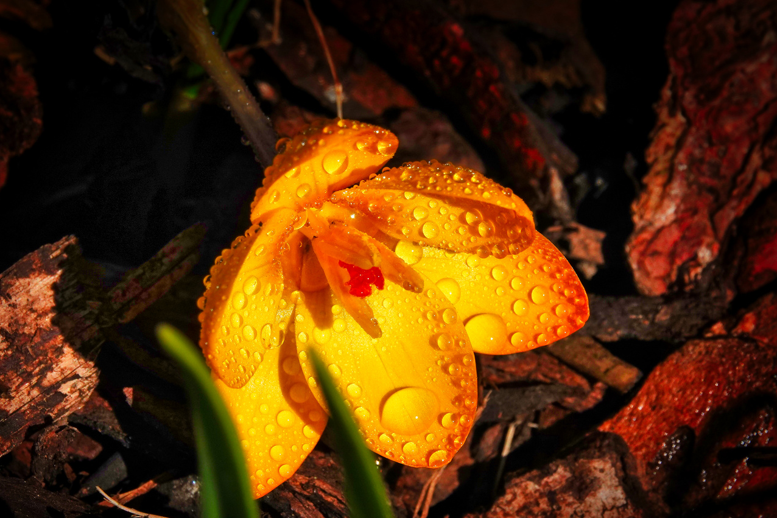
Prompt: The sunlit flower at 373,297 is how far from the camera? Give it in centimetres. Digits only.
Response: 7.5

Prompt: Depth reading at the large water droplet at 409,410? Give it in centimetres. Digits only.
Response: 7.0

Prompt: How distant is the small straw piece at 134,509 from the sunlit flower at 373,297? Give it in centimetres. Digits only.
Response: 4.3

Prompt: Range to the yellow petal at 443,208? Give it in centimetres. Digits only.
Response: 7.0

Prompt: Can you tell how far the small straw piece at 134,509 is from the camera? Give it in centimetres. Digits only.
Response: 8.1

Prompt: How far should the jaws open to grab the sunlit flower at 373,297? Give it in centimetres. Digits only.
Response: 4.2

